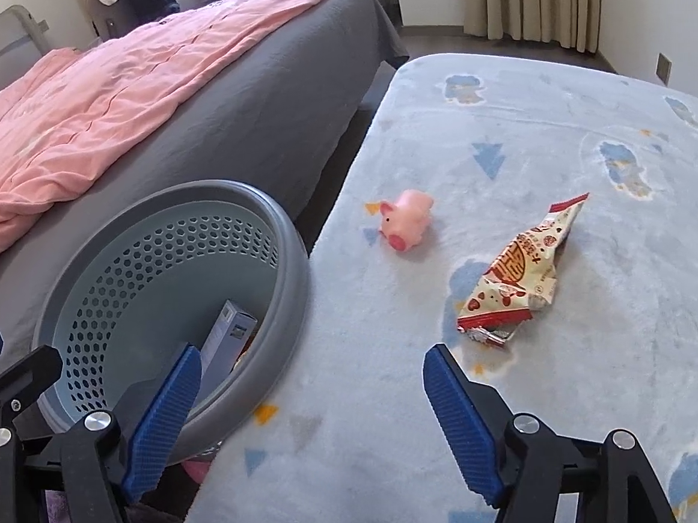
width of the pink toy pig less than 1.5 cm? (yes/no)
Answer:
No.
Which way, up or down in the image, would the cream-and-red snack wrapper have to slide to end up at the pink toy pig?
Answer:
Up.
